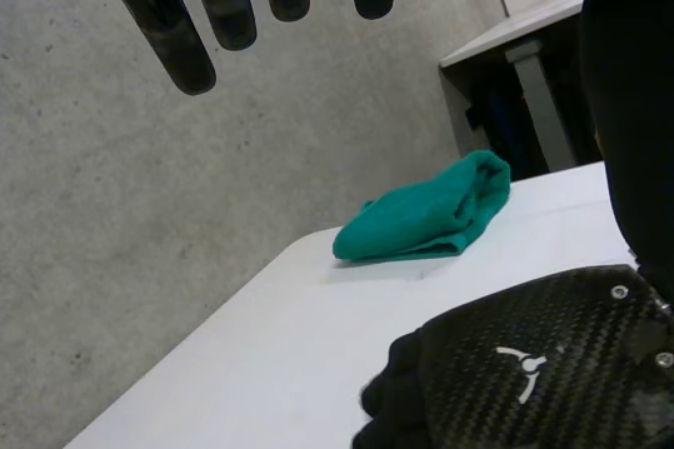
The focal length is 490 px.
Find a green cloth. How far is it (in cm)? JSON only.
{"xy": [423, 216], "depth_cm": 60.9}
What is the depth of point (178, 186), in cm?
78.0
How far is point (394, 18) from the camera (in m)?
1.52
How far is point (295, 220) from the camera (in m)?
0.98
